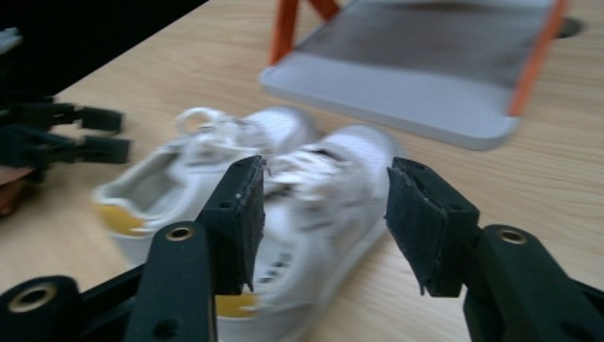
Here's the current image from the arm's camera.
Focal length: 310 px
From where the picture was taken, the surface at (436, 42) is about 0.312 m away.
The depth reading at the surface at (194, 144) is 0.178 m.
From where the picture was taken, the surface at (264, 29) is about 0.443 m away.
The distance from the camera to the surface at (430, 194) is 0.079 m.
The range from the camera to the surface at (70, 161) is 0.264 m.
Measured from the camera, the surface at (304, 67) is 0.333 m away.
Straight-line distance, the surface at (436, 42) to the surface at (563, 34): 0.113 m.
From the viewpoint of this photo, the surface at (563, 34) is 0.291 m away.
